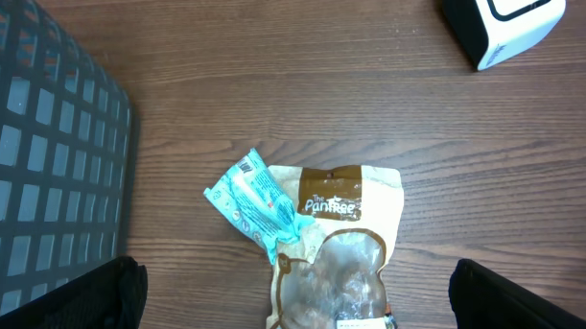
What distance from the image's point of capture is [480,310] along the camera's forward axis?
0.256 ft

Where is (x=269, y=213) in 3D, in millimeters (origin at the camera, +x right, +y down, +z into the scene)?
(-24, 50, 321)

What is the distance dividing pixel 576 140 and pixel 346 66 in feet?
0.906

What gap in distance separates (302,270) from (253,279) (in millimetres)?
68

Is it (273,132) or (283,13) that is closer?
(273,132)

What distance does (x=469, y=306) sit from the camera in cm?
8.3

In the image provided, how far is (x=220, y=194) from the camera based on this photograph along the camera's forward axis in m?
0.350

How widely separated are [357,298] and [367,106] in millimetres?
219

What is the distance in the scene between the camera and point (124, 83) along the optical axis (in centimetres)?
41.7

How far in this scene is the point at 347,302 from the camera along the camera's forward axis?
307mm

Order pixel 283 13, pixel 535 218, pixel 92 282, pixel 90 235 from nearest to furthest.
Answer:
pixel 92 282, pixel 90 235, pixel 535 218, pixel 283 13

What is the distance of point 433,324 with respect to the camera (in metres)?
0.330

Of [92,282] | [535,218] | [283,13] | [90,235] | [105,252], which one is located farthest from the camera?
[283,13]

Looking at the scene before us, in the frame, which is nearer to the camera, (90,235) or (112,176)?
(90,235)

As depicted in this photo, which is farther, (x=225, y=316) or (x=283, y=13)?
(x=283, y=13)

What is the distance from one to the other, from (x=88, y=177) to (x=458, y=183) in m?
0.384

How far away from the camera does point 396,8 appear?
40.6cm

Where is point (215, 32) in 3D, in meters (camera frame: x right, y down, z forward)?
(-0.106, -0.180, 0.422)

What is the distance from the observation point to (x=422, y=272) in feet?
1.120

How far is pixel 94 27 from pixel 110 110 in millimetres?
208

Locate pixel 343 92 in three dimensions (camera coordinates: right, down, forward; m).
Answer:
(0.063, -0.090, 0.389)

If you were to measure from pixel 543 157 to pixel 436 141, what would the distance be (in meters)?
0.118

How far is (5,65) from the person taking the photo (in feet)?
0.645
